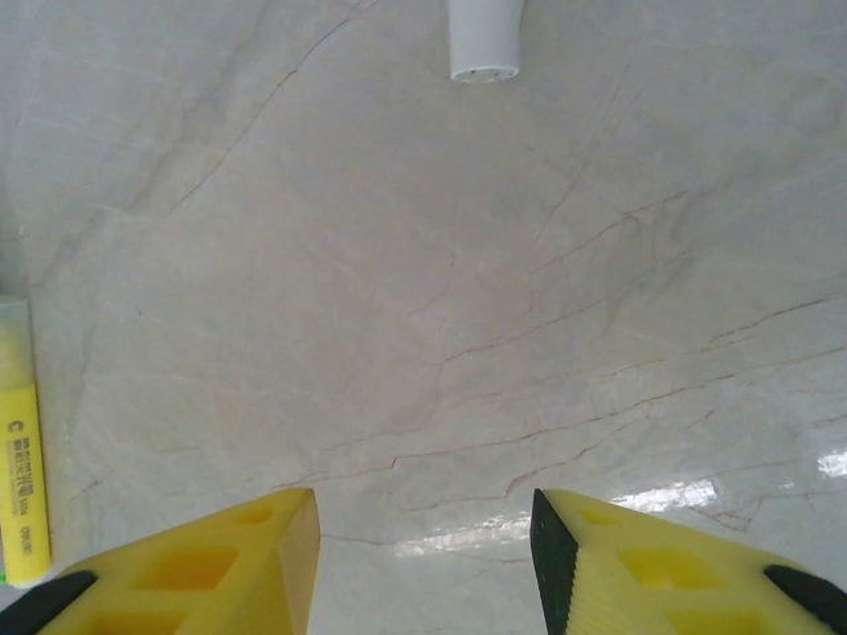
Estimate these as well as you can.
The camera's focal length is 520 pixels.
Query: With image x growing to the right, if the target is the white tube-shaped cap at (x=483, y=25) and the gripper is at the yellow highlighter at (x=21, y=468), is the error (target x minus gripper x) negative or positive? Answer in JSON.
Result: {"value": "positive"}
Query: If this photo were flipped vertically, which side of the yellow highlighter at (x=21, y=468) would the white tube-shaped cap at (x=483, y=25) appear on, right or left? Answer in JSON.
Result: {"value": "right"}
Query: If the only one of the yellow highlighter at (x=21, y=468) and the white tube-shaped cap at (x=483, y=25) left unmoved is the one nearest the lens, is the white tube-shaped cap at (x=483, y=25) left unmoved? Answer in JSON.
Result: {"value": "yes"}
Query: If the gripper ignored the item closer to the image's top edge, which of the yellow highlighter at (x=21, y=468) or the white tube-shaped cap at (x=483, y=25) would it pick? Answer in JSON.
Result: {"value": "the yellow highlighter"}
